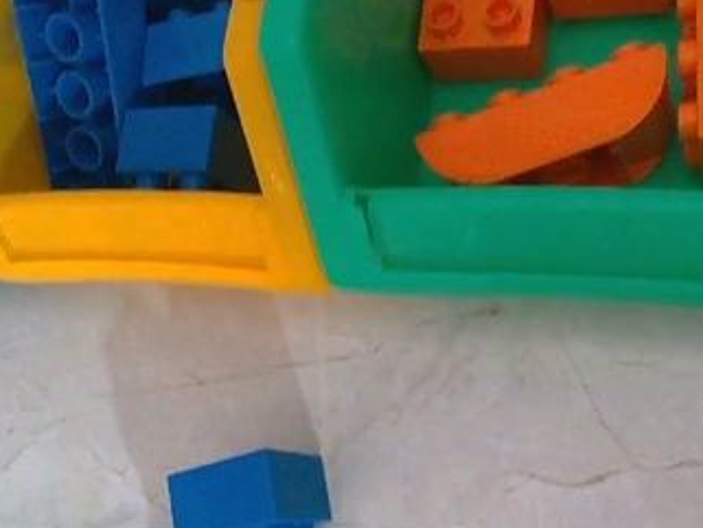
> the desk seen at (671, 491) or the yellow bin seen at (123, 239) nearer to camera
desk
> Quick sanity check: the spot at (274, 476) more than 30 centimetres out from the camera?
No.
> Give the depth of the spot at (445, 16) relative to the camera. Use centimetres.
23.9
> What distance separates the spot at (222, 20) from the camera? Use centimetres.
25.9
